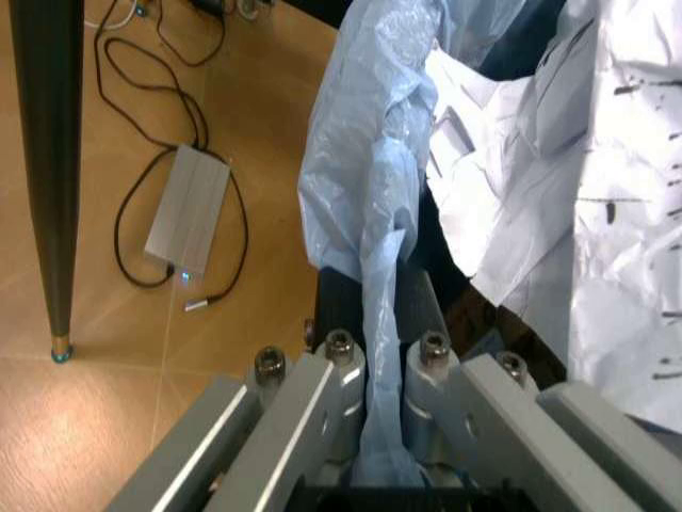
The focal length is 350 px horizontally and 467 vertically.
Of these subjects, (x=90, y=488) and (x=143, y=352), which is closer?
(x=90, y=488)

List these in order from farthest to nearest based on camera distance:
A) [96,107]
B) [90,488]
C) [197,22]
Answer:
[197,22] > [96,107] > [90,488]

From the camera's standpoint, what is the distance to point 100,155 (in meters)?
0.820

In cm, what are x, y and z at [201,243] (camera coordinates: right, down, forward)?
(-33.0, -3.0, 82.6)

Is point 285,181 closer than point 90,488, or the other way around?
point 90,488

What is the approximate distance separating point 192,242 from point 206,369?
0.225 metres

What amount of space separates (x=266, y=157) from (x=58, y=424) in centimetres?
68.8

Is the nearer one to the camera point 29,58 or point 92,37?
point 29,58

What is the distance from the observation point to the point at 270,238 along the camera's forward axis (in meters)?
0.964

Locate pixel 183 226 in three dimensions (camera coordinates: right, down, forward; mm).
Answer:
(-370, -60, 817)

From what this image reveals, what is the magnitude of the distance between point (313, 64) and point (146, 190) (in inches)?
27.80

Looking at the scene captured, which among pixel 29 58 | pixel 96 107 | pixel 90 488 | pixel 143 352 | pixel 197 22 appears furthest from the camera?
pixel 197 22

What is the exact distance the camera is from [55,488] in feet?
1.996

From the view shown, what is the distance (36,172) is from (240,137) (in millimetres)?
697

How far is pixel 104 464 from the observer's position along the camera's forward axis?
25.50 inches

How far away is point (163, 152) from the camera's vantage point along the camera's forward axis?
89.6 cm

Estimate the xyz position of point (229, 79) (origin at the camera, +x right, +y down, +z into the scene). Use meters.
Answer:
(-0.342, -0.423, 1.069)

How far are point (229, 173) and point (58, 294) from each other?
483mm

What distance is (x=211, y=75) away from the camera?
1043mm

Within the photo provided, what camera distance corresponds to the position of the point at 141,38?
38.18 inches

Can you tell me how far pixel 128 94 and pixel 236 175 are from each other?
0.313 meters

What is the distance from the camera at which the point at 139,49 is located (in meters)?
0.955

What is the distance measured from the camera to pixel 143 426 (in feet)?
2.278
